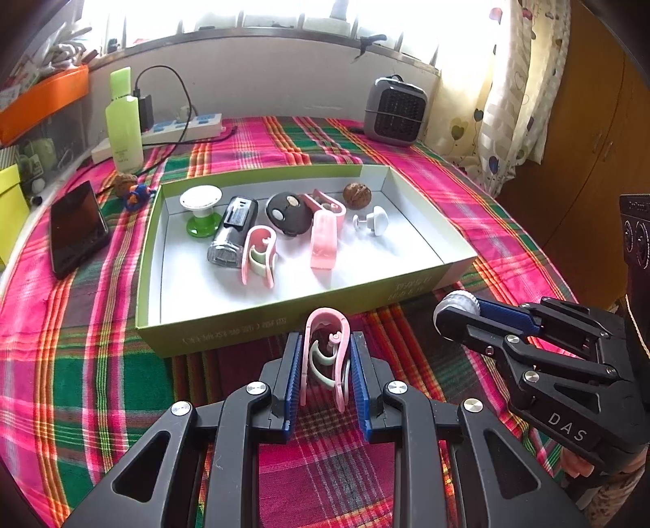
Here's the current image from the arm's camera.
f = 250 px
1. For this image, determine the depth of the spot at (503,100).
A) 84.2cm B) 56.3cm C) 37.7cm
C)
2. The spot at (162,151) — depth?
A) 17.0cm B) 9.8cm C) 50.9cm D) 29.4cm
D)
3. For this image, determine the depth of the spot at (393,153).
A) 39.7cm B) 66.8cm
A)
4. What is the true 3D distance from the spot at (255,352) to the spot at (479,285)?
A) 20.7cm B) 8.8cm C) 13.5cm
A)
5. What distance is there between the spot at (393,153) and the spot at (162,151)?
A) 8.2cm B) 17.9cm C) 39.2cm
C)
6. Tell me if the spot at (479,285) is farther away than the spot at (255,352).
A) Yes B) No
A)
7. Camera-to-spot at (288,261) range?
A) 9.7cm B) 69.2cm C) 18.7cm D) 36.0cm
C)
